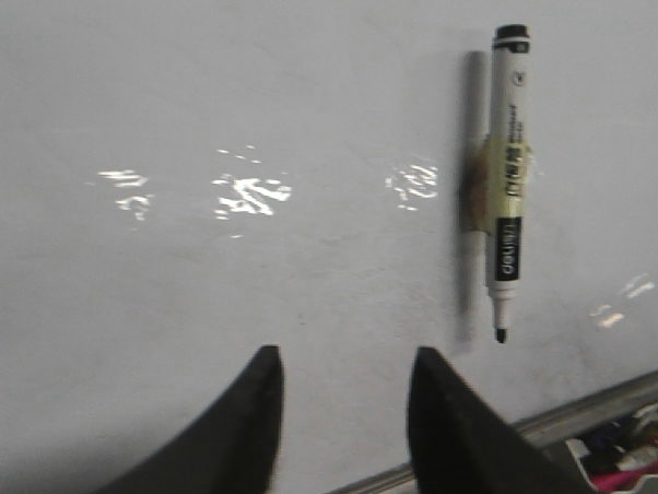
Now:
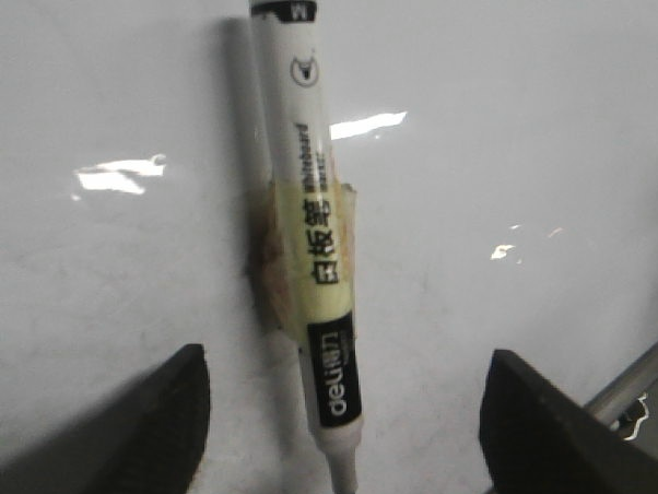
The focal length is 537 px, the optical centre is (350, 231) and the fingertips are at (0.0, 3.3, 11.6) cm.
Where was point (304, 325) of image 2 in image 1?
[495, 218]
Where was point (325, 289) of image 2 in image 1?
[511, 198]
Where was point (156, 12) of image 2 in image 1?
[440, 45]
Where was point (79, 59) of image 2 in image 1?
[403, 65]
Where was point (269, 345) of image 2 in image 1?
[463, 240]
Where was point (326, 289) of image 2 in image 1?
[512, 198]
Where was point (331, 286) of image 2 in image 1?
[515, 197]
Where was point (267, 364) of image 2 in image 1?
[460, 251]
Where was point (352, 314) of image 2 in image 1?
[522, 220]
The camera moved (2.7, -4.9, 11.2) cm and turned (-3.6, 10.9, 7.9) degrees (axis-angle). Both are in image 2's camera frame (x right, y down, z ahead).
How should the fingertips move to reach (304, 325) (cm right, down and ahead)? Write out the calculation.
In image 1: (495, 218)
Lens distortion: small
Without the rotation = (495, 218) rotated by (3.6, -10.9, -7.9) degrees = (385, 173)
Shift in y = 173 − 325 = -152 px
Pixels from centre = 173 − 231 = -58 px
Depth = (focal length × move down − pixels from centre × move ahead) ÷ shift = (537 × (-4.9) − (-58) × 11.2) ÷ (-152) = (-2631.3 − (-649.6)) ÷ (-152) = -1981.7 ÷ (-152) = 13.0 cm
Right of the camera = (x − centre x) × depth ÷ focal length = (304 − 350) × 13.0 ÷ 537 = -1.1 cm
Down from the camera = (y − centre y) × depth ÷ focal length = (325 − 231) × 13.0 ÷ 537 = 2.3 cm
Offset = (right, down, depth) − fingertips = (-1.1, 2.3, 13.0) − (0.0, 3.3, 11.6) = (-1.1, -1.0, 1.4) cm
Is that point where the fingertips would close? no
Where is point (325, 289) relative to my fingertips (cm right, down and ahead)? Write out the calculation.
In image 1: (511, 198)
Lens distortion: small
Without the rotation = (511, 198) rotated by (3.6, -10.9, -7.9) degrees = (397, 151)
Shift in y = 151 − 289 = -138 px
Pixels from centre = 151 − 231 = -80 px
Depth = (focal length × move down − pixels from centre × move ahead) ÷ shift = (537 × (-4.9) − (-80) × 11.2) ÷ (-138) = (-2631.3 − (-896)) ÷ (-138) = -1735.3 ÷ (-138) = 12.6 cm
Right of the camera = (x − centre x) × depth ÷ focal length = (325 − 350) × 12.6 ÷ 537 = -0.6 cm
Down from the camera = (y − centre y) × depth ÷ focal length = (289 − 231) × 12.6 ÷ 537 = 1.4 cm
Offset = (right, down, depth) − fingertips = (-0.6, 1.4, 12.6) − (0.0, 3.3, 11.6) = (-0.6, -1.9, 1.0) cm
Is that point where the fingertips would close? no
